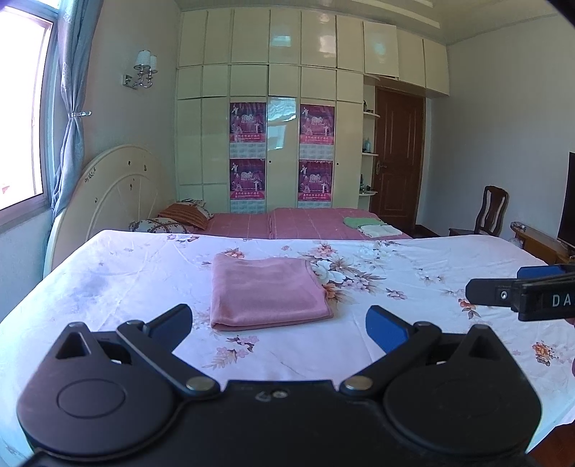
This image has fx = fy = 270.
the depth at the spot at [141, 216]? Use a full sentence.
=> In camera coordinates, the spot at [141, 216] has a depth of 1.71 m.
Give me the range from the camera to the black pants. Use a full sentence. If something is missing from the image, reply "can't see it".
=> can't see it
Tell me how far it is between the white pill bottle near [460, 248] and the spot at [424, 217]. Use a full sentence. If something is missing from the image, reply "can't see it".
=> can't see it
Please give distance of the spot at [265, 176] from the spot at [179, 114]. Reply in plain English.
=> Straight-line distance, the spot at [265, 176] to the spot at [179, 114]: 1.16 m.
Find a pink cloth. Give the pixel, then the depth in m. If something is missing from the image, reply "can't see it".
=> [268, 290], 0.56 m
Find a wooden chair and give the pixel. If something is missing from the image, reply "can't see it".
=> [492, 212]
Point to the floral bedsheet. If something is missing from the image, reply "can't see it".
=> [413, 273]
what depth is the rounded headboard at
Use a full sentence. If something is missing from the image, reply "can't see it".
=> The z-distance from the camera to the rounded headboard is 1.30 m.
